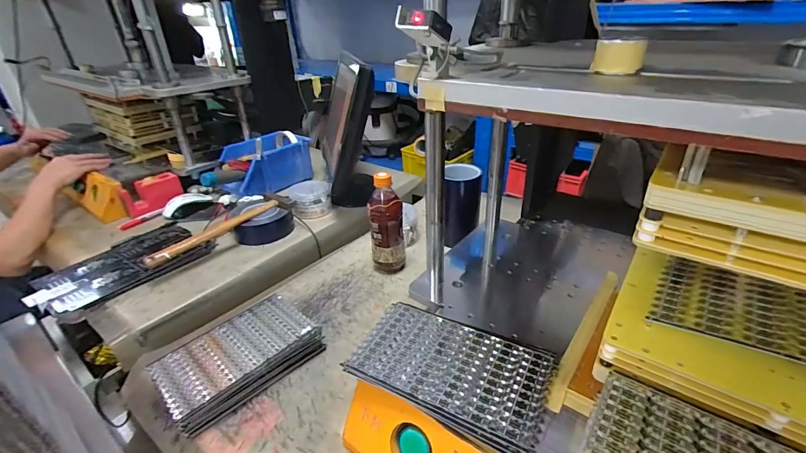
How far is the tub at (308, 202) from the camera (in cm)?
96.8
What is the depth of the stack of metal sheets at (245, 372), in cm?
54.1
